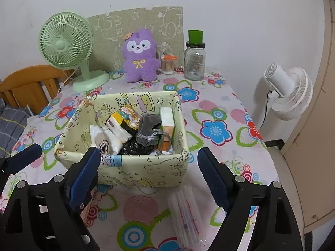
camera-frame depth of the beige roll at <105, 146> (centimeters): 22
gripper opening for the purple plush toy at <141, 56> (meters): 0.12
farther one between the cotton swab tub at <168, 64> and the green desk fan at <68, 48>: cotton swab tub
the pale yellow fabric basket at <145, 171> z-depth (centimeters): 18
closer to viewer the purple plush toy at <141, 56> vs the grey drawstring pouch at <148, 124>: grey drawstring pouch
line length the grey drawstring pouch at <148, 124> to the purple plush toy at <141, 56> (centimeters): 36
